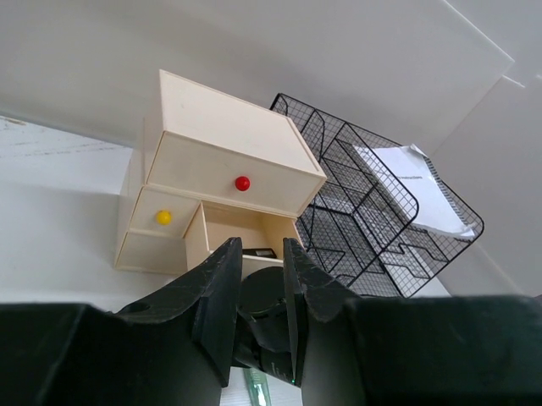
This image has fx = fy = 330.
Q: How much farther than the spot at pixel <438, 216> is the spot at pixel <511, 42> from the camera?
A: It's 19.2 cm deeper.
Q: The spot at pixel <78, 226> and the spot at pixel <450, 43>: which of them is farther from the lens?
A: The spot at pixel <450, 43> is further.
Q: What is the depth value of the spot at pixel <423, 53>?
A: 78.1 cm, roughly.
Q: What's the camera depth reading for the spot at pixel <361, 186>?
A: That's 101.0 cm.
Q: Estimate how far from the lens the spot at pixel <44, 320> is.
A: About 3.2 cm from the camera.
